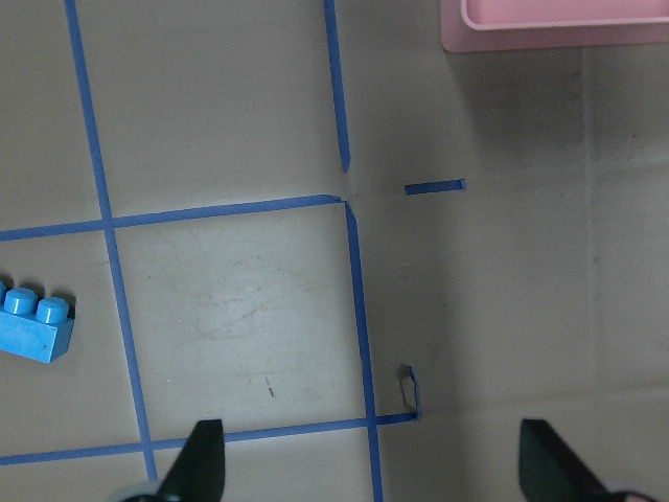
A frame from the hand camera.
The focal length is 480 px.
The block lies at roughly 47 cm from the camera.
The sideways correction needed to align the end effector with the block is 30 cm left.
